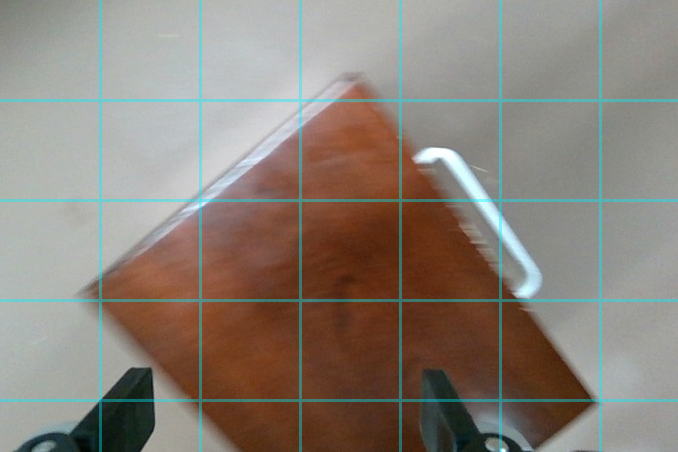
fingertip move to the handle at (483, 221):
163 mm right, then 28 mm up, then 256 mm forward
